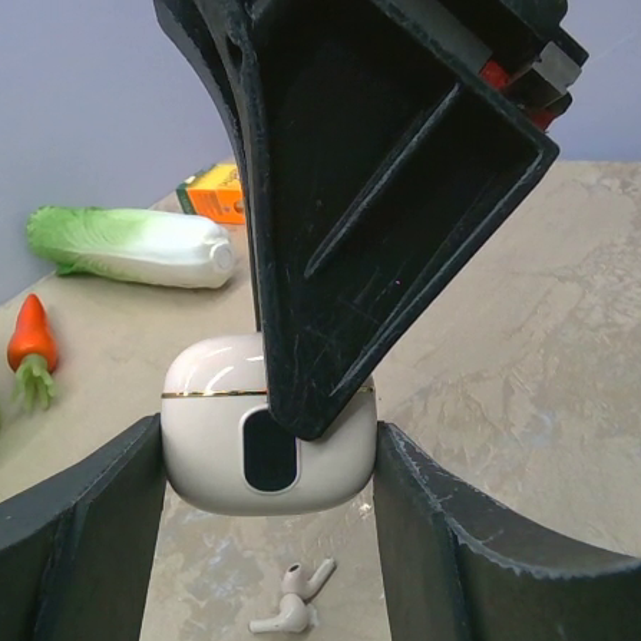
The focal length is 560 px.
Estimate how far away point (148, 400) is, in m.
0.458
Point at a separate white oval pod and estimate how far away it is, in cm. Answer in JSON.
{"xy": [235, 465], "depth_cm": 12.9}
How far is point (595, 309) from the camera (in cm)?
41.2
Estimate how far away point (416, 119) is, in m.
0.117
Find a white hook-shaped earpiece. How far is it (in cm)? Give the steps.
Pixel: (296, 584)
Endpoints: (282, 585), (329, 577)
Size in the image = √((329 - 282)² + (585 - 577)²) = 48 px
True size ≈ 2.6 cm
Depth = focal length × true size / size in the image = 560 × 2.6 / 48 = 30.3 cm
